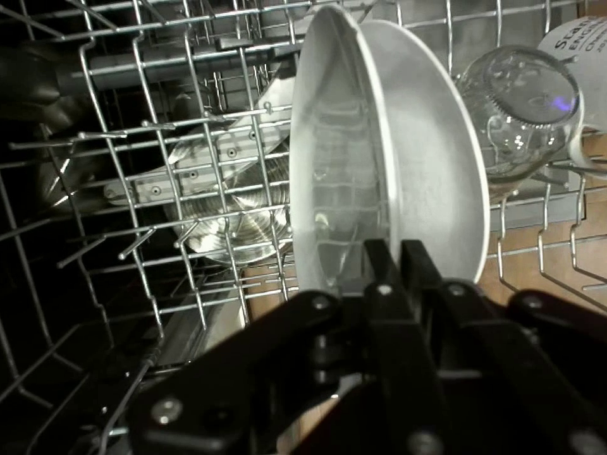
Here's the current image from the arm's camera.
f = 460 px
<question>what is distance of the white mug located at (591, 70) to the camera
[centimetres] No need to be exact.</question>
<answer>It's about 32 centimetres away.</answer>
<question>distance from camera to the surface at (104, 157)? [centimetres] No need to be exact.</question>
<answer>Roughly 41 centimetres from the viewpoint.</answer>
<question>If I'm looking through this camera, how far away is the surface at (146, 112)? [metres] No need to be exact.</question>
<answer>0.40 metres or so.</answer>
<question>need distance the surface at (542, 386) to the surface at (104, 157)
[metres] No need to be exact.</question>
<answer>Looks like 0.40 metres.</answer>
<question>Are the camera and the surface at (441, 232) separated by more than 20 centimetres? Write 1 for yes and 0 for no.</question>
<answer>1</answer>
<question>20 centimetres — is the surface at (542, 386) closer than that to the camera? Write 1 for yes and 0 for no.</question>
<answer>1</answer>
